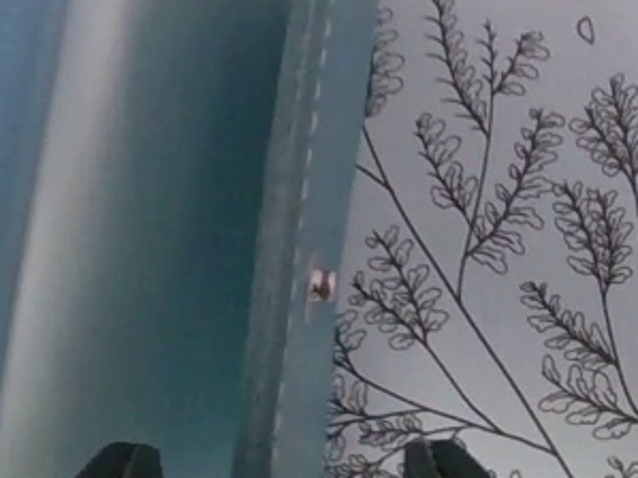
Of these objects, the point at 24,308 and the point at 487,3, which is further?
the point at 487,3

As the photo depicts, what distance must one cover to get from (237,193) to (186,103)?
0.018 meters

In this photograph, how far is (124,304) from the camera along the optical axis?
100 millimetres

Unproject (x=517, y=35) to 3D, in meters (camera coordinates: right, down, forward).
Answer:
(0.032, -0.033, 0.147)

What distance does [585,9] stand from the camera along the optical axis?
145 millimetres

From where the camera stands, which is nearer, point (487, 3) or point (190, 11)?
point (190, 11)

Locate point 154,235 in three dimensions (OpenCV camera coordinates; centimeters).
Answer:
(-1.9, 0.0, 10.3)

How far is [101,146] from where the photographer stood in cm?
9.3

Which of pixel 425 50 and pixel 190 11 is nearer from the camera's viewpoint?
pixel 190 11

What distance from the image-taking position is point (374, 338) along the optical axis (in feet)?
0.491

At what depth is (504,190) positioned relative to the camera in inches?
5.76

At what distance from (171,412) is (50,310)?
2.5 centimetres

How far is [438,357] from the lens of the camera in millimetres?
148

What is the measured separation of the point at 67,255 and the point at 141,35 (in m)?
0.024

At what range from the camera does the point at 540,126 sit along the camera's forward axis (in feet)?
0.477

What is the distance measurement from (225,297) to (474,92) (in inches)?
2.22

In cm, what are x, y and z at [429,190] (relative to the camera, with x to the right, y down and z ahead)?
(1.8, -0.8, 14.9)

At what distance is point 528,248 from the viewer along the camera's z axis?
0.145m

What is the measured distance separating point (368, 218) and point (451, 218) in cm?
1.3

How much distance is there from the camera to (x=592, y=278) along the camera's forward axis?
0.143 meters

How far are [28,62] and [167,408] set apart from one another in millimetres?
44
